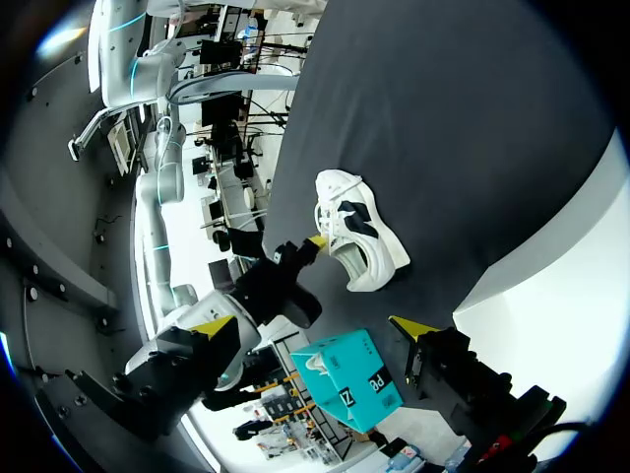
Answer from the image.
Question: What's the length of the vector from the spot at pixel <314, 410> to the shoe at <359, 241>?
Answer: Roughly 357.3 cm.

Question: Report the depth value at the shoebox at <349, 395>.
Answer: Looks like 42.2 cm.

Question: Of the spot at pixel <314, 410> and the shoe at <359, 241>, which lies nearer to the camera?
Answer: The shoe at <359, 241> is nearer.

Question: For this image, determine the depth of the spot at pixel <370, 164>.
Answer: That's 38.4 cm.

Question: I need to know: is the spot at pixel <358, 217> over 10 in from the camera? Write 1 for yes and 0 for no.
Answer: 1

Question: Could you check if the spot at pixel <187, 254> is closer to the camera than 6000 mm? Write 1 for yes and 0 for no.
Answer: 1

